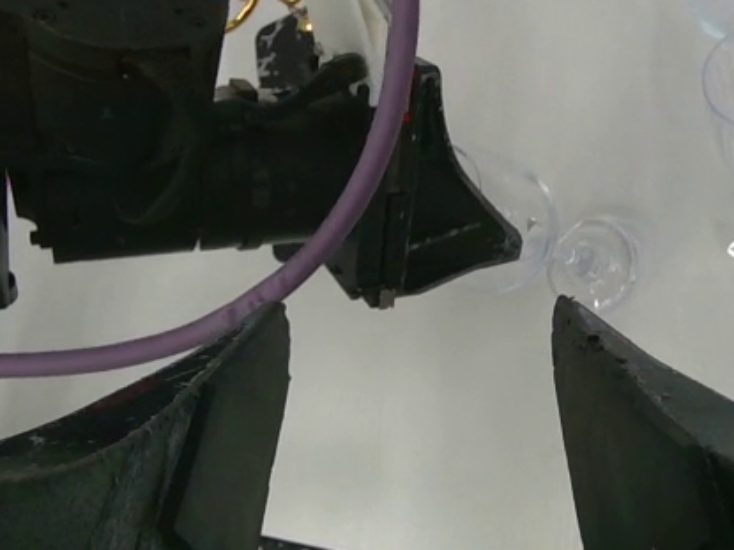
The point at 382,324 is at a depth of 0.568 m.
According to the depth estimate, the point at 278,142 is 0.251 m from the camera.
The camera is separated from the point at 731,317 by 0.442 m.
